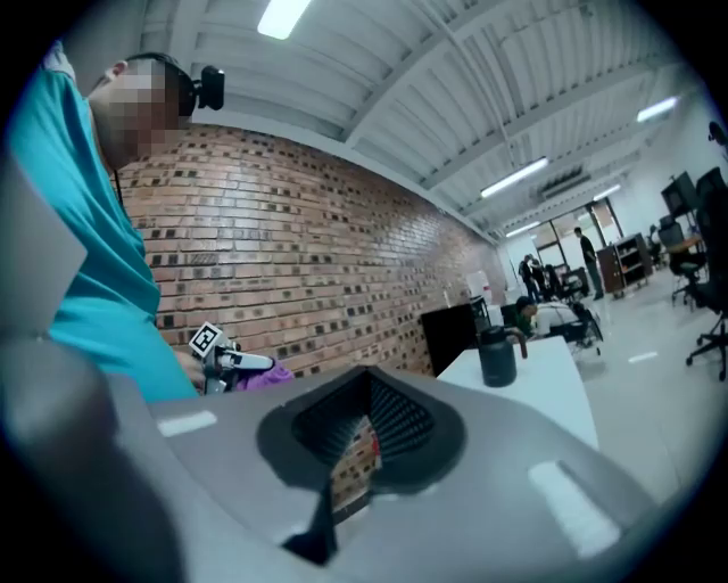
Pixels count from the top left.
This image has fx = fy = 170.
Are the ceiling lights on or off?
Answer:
The ceiling lights are on.
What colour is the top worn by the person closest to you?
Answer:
The person closest to you is wearing a teal-blue top.
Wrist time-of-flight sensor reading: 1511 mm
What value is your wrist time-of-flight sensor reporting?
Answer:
1511 mm
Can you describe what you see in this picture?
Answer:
A person wearing a head-mounted device stands near a brick wall in a large room, with a dark jug on a white table and other people, office chairs and shelves in the background.
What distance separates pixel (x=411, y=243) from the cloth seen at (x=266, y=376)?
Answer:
~150.8 centimeters.
